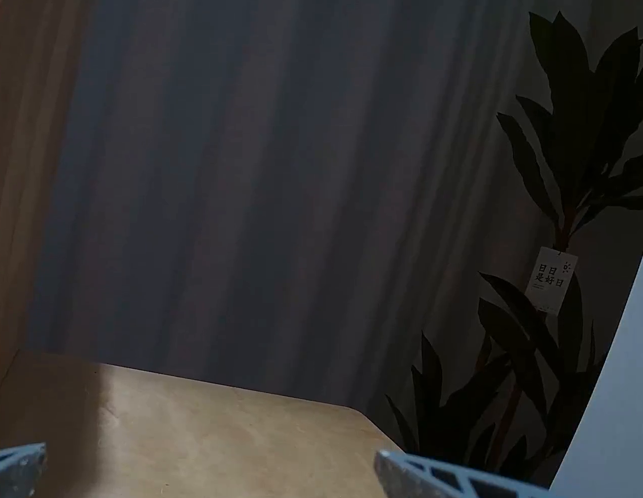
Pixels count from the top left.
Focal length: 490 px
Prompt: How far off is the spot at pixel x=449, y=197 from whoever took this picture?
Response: 127.7 centimeters

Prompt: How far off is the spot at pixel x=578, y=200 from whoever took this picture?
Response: 107.1 centimeters

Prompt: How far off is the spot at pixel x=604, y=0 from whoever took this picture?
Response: 144.4 centimeters

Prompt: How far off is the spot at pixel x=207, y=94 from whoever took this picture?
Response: 102.9 centimeters

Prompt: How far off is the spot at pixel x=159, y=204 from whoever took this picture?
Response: 101.0 centimeters

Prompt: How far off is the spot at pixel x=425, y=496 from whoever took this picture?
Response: 8.7 centimeters

